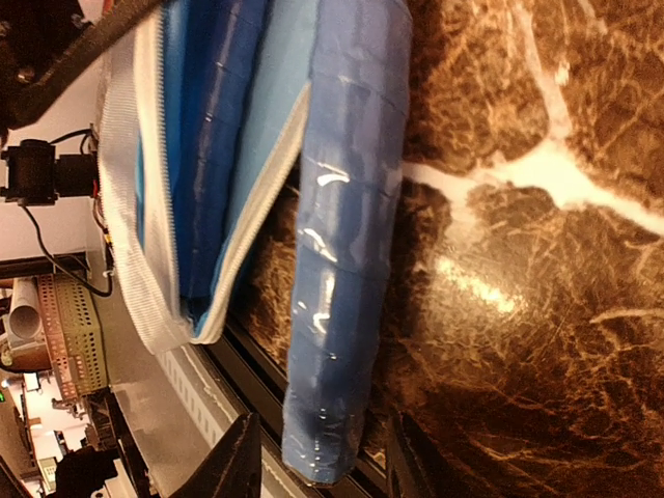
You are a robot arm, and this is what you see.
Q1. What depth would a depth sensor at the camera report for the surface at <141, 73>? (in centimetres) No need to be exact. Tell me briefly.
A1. Roughly 11 centimetres from the viewpoint.

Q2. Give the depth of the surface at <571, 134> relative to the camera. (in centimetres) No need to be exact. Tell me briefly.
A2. 6 centimetres from the camera.

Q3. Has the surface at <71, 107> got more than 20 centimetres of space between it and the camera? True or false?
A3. True.

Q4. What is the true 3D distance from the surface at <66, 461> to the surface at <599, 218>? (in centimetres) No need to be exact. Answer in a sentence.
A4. I get 272 centimetres.

